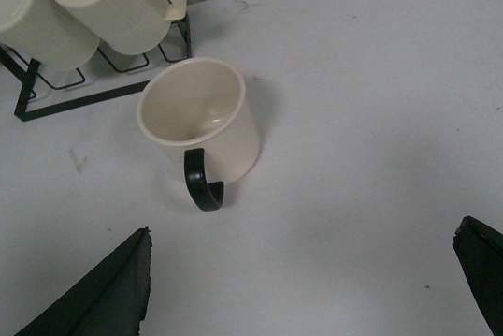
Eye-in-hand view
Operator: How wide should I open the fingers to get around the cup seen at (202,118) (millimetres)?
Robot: It's about 75 millimetres across.
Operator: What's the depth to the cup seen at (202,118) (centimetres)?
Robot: Maybe 40.0 centimetres.
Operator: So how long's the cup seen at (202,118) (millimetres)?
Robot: About 118 millimetres, I think.
